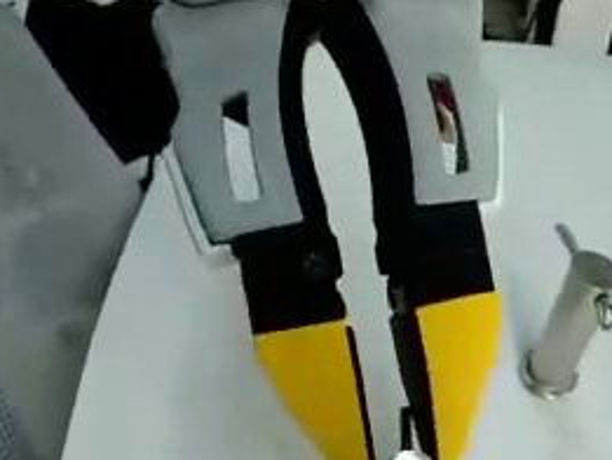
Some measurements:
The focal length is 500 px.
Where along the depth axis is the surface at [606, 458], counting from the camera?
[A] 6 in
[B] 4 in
[A]
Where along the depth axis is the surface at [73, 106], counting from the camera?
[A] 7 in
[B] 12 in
[B]
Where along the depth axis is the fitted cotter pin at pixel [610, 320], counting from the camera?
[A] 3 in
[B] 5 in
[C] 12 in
[B]
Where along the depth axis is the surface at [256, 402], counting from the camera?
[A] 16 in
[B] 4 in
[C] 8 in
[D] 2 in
[C]
